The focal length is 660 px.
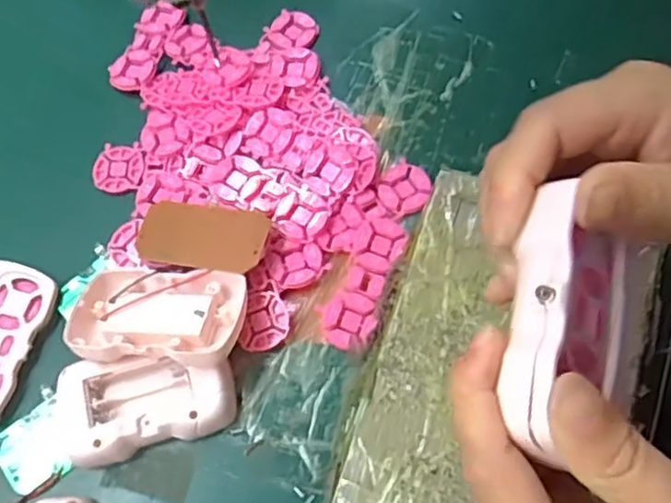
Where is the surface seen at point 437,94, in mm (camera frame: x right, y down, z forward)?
(64, -98, 415)

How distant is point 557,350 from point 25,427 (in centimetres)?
28.1

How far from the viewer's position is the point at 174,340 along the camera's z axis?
33.0cm

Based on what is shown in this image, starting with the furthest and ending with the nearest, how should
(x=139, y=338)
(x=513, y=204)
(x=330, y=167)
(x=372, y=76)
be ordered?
(x=372, y=76) → (x=330, y=167) → (x=139, y=338) → (x=513, y=204)

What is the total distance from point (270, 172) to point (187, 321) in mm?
105

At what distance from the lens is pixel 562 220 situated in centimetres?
20.1

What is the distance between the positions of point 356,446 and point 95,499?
0.137 metres

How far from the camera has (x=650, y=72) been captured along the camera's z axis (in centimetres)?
21.9

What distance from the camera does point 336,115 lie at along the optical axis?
1.336 ft

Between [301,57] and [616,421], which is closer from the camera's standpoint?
[616,421]

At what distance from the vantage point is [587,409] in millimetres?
176

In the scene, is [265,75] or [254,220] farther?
[265,75]

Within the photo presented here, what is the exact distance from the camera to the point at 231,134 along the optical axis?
0.400 m

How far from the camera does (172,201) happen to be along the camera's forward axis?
15.05 inches

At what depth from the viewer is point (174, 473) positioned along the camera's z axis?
334mm

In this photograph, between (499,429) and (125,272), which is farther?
(125,272)

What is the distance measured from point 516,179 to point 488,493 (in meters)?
0.095

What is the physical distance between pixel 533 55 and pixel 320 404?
256 mm

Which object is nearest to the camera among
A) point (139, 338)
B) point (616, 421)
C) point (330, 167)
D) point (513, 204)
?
point (616, 421)

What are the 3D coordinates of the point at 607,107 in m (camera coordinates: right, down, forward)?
(0.088, -0.046, 0.214)

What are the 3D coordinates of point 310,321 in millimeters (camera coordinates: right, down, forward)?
(-14, 38, 364)

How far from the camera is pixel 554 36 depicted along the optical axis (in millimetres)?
424

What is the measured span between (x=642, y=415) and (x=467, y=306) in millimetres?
94
